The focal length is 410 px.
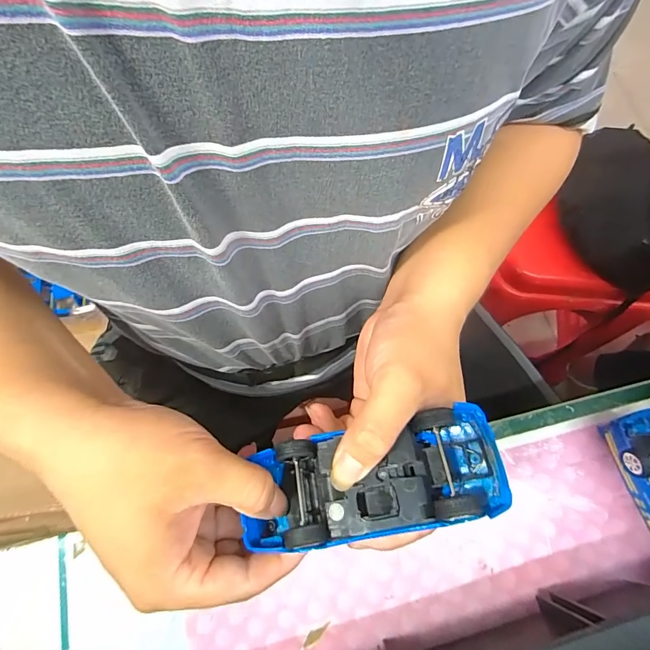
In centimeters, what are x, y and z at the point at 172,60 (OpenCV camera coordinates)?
(-5.5, -9.5, 14.5)

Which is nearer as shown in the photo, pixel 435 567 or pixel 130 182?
pixel 130 182

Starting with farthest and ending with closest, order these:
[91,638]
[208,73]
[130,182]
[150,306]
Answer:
[91,638]
[150,306]
[130,182]
[208,73]

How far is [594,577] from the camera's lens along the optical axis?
1.041 feet

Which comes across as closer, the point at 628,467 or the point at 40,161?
the point at 40,161

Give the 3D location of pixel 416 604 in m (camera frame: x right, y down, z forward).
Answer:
(0.069, 0.212, 0.307)

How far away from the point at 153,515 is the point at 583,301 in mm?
690

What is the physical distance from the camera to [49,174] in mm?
161

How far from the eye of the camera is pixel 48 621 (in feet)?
0.99

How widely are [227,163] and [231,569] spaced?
0.627ft

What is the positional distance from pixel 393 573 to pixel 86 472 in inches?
9.54

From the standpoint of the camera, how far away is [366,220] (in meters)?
0.23

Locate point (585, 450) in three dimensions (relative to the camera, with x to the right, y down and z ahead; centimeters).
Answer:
(22.3, 10.7, 34.6)

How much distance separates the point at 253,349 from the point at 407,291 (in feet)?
0.42

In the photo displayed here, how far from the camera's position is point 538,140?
0.29m

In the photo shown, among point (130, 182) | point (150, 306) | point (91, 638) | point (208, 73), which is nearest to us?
point (208, 73)

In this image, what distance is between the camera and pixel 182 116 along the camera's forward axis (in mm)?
162

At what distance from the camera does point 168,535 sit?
180mm

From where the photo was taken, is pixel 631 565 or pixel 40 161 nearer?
pixel 40 161

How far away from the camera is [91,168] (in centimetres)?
16.4

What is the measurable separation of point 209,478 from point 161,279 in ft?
0.36

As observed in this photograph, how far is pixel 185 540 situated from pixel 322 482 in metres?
0.07

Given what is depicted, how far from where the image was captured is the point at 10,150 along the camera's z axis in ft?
0.50
